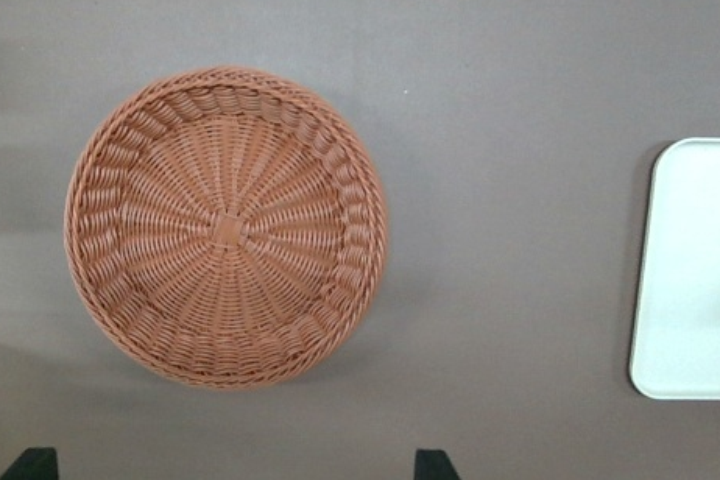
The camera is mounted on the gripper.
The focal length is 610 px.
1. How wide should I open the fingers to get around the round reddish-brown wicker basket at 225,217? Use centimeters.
Probably around 28.9 centimeters.
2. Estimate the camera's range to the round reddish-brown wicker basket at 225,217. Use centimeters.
58.6 centimeters or so.
